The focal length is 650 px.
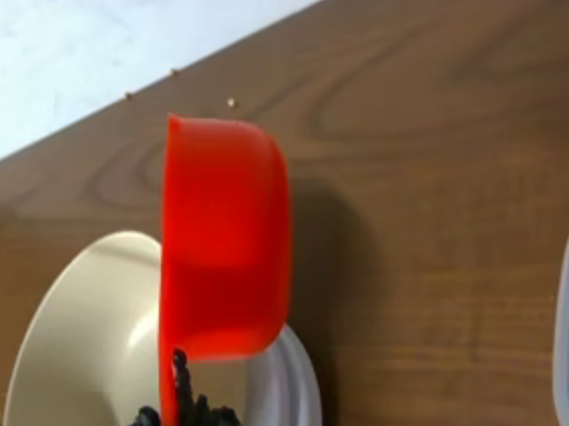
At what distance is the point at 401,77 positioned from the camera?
414mm

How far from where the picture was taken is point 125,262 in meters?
0.371

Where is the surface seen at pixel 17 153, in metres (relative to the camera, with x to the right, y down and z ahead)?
(-0.363, -0.082, 0.843)

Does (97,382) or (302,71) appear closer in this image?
(97,382)

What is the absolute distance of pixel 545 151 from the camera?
1.090ft

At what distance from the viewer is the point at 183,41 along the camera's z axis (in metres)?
0.568

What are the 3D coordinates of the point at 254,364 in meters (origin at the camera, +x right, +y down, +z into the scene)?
(-0.017, 0.079, 0.339)

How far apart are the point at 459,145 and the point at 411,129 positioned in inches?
1.39

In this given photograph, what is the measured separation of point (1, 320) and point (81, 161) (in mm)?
198

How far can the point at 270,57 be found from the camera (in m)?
0.516

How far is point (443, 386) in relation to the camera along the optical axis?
31.6 centimetres

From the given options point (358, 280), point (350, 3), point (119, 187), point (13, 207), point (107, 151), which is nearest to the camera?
point (358, 280)

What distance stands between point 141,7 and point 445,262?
0.337m

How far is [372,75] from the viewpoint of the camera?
43.1 centimetres

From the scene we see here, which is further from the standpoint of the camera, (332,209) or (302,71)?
(302,71)

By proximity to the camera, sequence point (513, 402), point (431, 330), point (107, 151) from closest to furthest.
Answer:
point (513, 402)
point (431, 330)
point (107, 151)

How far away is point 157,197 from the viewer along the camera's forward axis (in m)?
0.550

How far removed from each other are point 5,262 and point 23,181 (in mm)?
113

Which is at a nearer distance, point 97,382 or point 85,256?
point 85,256

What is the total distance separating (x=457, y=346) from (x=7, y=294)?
1.761 ft

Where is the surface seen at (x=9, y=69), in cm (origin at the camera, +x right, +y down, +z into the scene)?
(-28.8, -15.2, 65.0)

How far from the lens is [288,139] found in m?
0.463
